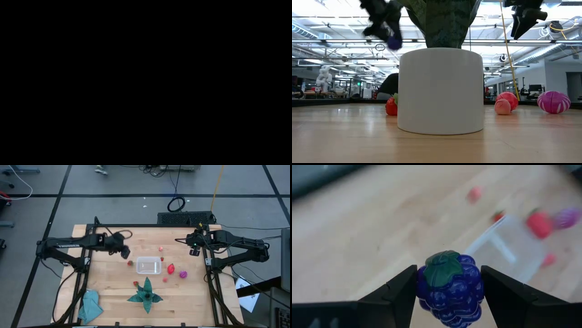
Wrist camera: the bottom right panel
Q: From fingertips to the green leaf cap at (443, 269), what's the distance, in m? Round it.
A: 0.02 meters
